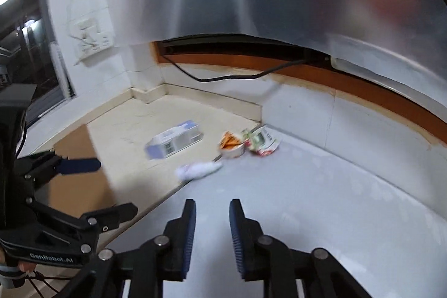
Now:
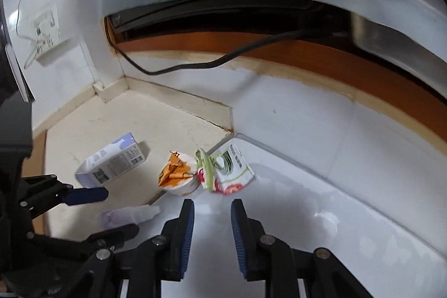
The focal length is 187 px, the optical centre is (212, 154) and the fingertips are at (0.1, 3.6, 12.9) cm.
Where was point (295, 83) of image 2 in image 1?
[302, 88]
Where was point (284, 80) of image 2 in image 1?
[295, 87]
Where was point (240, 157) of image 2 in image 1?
[270, 134]
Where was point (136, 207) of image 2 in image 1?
[204, 163]
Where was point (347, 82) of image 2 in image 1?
[331, 86]
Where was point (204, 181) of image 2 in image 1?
[251, 145]
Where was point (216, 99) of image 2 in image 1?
[251, 101]
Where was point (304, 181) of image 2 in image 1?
[310, 149]
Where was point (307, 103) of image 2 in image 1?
[309, 100]
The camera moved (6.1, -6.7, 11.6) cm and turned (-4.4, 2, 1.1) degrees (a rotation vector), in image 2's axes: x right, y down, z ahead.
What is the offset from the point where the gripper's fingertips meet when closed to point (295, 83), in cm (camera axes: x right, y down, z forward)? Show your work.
Same point in image 1: (302, 88)
Lens distortion: too large to triangulate
Estimated depth: about 15.8 cm
Right of the camera: about 8.0 cm
Down from the camera: about -6.9 cm
Offset = (right, down, depth) - fingertips = (8.0, -6.9, 15.8) - (0.1, 3.6, 12.9) = (7.9, -10.5, 2.9) cm
Between the fingers? no
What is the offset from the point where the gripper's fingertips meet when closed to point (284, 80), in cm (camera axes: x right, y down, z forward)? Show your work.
Same point in image 1: (295, 87)
Lens distortion: too large to triangulate
Estimated depth: about 16.5 cm
Right of the camera: about 7.1 cm
Down from the camera: about -7.4 cm
Offset = (right, down, depth) - fingertips = (7.1, -7.4, 16.5) - (0.1, 3.6, 12.9) = (7.0, -11.0, 3.6) cm
Between the fingers? no
